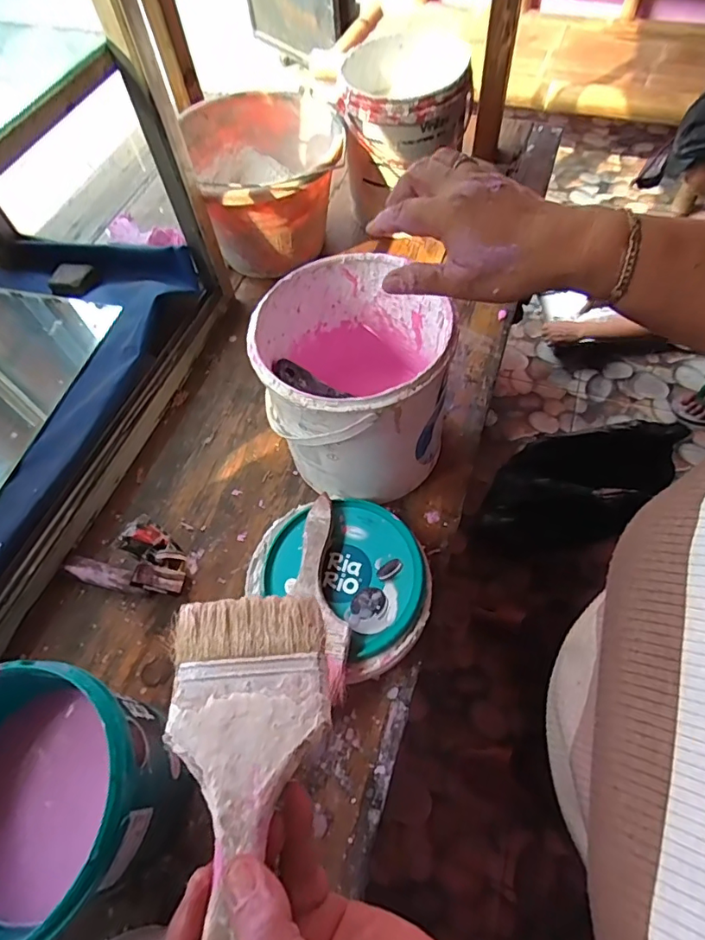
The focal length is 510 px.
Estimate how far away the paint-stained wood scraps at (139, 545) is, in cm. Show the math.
Edge pixels: (64, 565), (187, 575)
Real span ≈ 13.1 cm
Apparent span = √((187 − 64)² + (575 − 565)²) = 123 px
Distance from the camera = focal length × real span ÷ apparent span = 510 × 13.1 ÷ 123 = 54.3 cm
